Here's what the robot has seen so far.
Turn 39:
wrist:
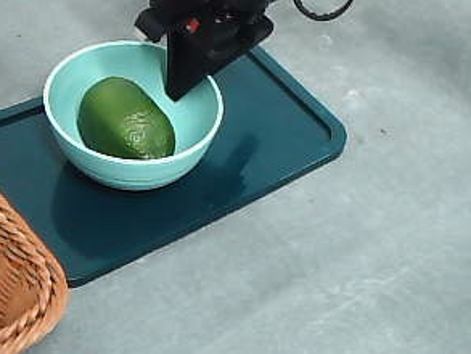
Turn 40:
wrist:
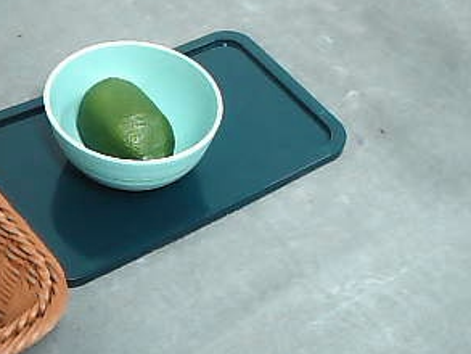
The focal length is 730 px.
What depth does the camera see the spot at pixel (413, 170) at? 57.4 centimeters.
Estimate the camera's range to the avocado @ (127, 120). 50.1 centimeters.
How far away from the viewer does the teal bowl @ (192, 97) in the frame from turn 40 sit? 53.1 centimeters.
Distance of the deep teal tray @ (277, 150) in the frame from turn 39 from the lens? 56.2 centimeters.
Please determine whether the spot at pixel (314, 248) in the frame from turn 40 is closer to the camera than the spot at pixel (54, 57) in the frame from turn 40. Yes.
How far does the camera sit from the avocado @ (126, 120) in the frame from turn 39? 49.8 centimeters.
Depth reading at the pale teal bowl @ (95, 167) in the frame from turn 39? 48.0 centimeters.
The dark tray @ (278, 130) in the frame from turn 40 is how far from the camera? 57.8 centimeters.
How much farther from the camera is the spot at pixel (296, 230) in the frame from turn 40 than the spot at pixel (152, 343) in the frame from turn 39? 7.7 centimeters.
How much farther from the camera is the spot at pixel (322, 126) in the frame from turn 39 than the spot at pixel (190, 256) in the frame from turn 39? 9.9 centimeters.
